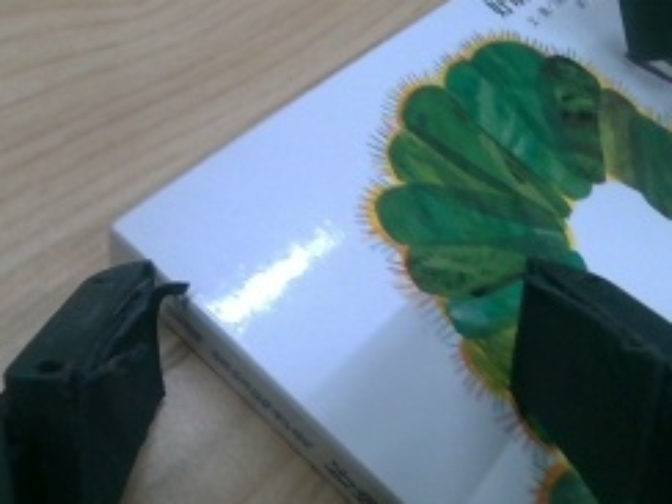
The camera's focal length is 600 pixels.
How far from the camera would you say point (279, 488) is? 10.3 cm
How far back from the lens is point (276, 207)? 11.3 cm
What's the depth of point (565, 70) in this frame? 16.6 cm
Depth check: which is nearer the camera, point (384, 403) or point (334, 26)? point (384, 403)
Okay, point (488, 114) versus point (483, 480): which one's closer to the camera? point (483, 480)
